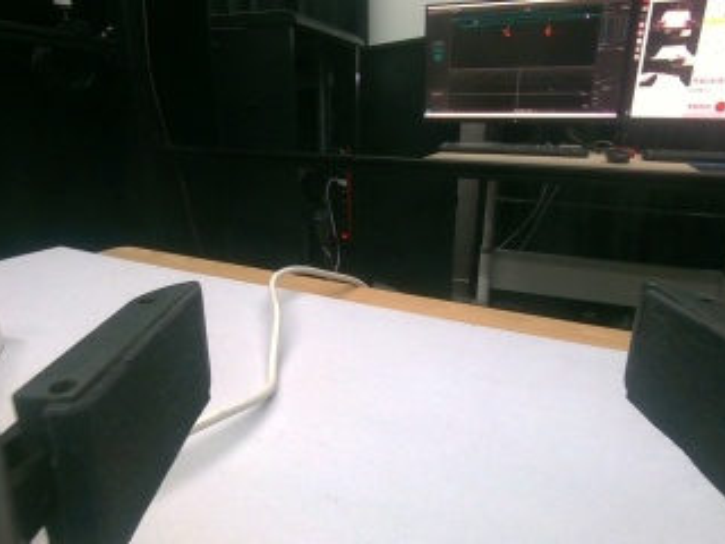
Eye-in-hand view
Next: point (109,298) or point (134,264), which is closer to the camera?
A. point (109,298)
B. point (134,264)
A.
Next, the distance between point (578,493) and point (109,298).
A. 3.85 m
B. 0.48 m
C. 1.92 m
D. 0.96 m
B.
Report the depth value at point (200,250).
A. 12.93 m
B. 3.50 m
C. 6.73 m
D. 1.82 m
D.
What's the distance from my viewpoint to point (558,30)?
A. 0.72 m
B. 1.57 m
B.
Point (542,209) and point (578,493): which of them is farther from the lens?
A. point (578,493)
B. point (542,209)
B.
Compute the depth of point (96,137) in camera coordinates.
A. 0.83 m
B. 2.93 m
C. 0.44 m
D. 1.56 m
D.
Roughly how far is point (558,30) from point (542,209) in the actual scene?
A. 0.82 m
B. 0.46 m
A.
